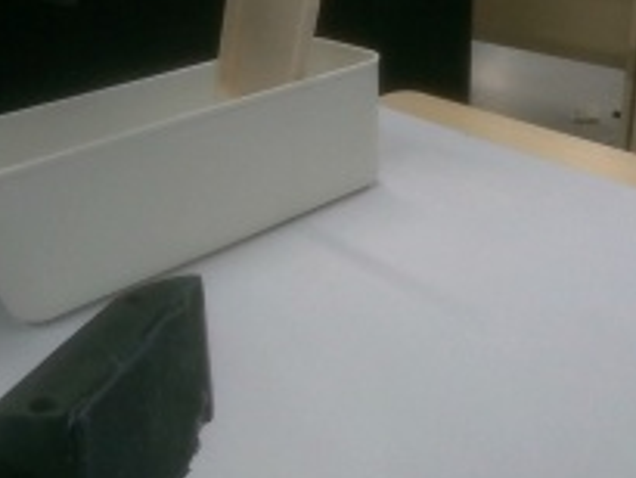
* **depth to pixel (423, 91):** 1429 mm
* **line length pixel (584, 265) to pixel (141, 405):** 352 mm
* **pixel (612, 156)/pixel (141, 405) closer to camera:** pixel (141, 405)
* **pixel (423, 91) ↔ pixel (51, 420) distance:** 1426 mm
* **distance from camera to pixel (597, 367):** 306 mm
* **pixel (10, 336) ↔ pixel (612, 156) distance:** 447 mm
